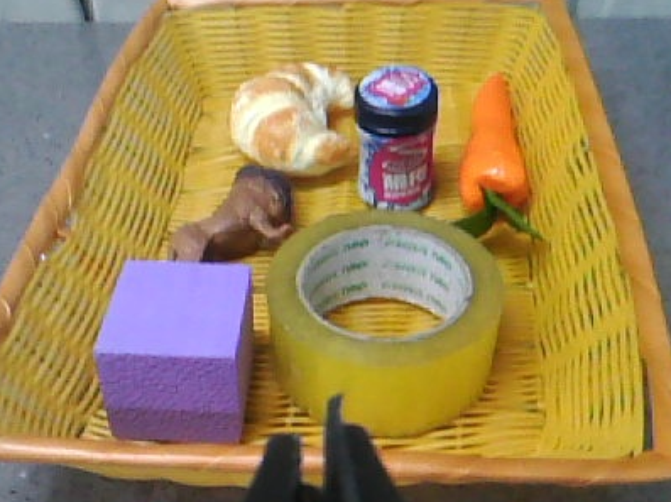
Horizontal direction for moving the yellow basket at (582, 406) to the bread roll? (left/right) Answer: left
What displacement of the bread roll at (281, 109), in camera-frame left/right, up/down and forward/back, would make it coincide with the purple block at (176, 337)? (in cm) Count left and up and forward as positive. Answer: (3.9, -12.7, -16.6)
Given the purple block at (176, 337), is the tape left or right of it in the image? Answer: right
